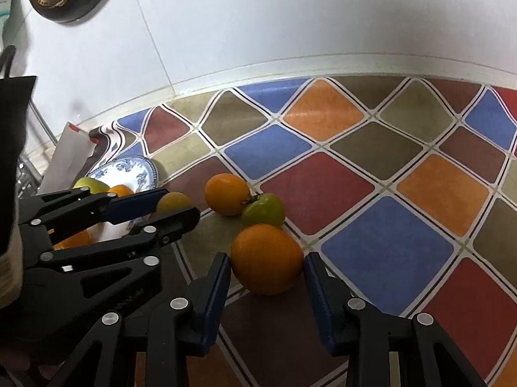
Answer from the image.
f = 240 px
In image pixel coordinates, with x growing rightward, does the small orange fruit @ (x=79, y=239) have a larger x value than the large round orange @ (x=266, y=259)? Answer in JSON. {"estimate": "no"}
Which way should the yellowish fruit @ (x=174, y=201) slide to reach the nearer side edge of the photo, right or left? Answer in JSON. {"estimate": "left"}
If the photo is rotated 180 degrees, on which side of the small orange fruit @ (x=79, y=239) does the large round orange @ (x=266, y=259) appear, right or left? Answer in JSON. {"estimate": "left"}
